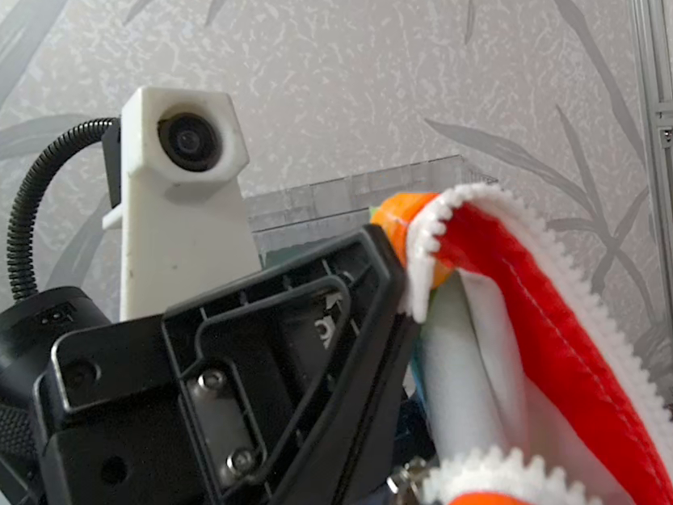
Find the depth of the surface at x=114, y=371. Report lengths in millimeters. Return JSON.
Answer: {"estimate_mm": 156}
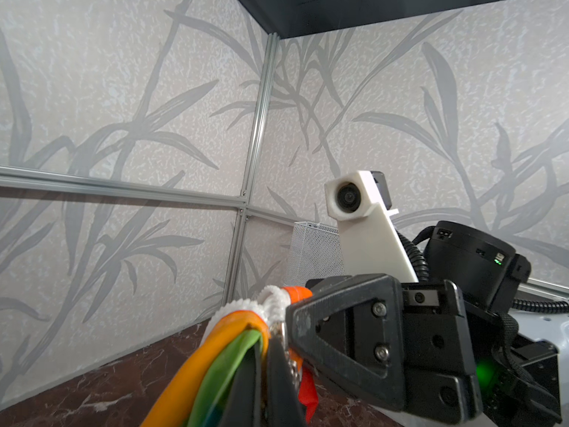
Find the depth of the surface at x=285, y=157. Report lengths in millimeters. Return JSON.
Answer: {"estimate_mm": 859}
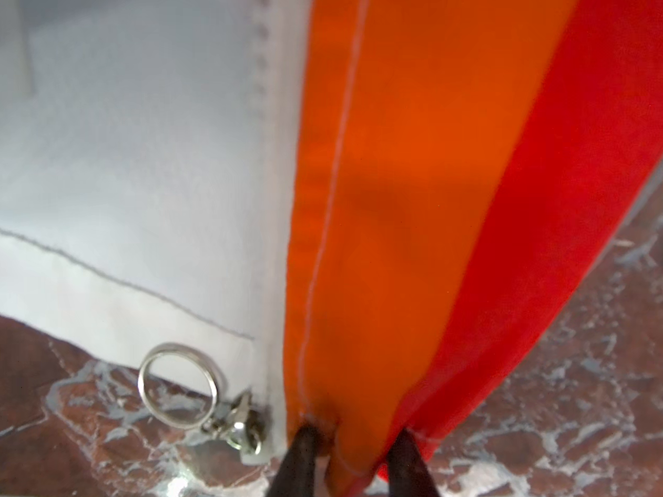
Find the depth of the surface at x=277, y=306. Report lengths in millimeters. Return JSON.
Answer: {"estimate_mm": 78}
